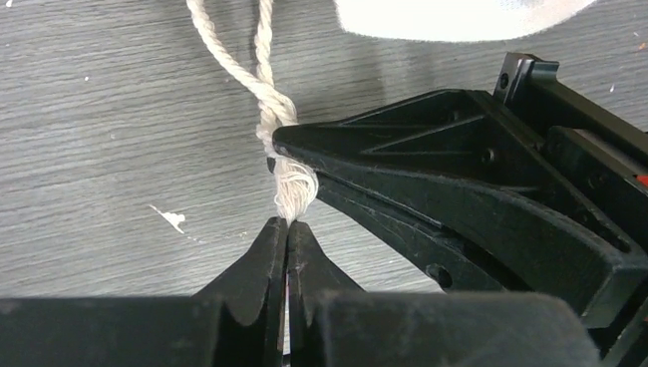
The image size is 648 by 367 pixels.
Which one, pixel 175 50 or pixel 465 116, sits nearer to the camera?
pixel 465 116

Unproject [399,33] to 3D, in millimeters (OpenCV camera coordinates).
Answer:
(19, -39, 113)

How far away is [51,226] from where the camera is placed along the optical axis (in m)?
0.215

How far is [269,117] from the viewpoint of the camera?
0.607 feet

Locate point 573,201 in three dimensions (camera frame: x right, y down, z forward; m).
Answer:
(0.065, 0.005, 0.117)

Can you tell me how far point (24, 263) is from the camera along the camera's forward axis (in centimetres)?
21.6

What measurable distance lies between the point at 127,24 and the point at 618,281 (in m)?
0.213

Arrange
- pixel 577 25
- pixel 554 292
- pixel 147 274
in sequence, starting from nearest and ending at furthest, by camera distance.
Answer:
pixel 554 292 → pixel 147 274 → pixel 577 25

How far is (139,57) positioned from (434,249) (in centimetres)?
16.3

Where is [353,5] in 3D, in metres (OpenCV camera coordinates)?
(0.007, -0.045, 0.110)

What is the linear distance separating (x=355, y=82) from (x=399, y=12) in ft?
0.407

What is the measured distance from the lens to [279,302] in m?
0.088

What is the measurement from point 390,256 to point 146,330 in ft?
0.795

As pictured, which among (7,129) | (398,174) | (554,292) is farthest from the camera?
(7,129)

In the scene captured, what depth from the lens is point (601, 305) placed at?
10.5 centimetres

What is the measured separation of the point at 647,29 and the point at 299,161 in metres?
0.241

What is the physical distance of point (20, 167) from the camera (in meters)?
0.204

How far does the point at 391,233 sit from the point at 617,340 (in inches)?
2.68

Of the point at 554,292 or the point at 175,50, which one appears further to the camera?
the point at 175,50

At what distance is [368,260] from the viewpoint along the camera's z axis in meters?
0.263

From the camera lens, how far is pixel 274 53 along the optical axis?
0.720ft

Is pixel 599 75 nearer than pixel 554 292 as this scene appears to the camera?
No

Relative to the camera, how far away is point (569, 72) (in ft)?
0.859
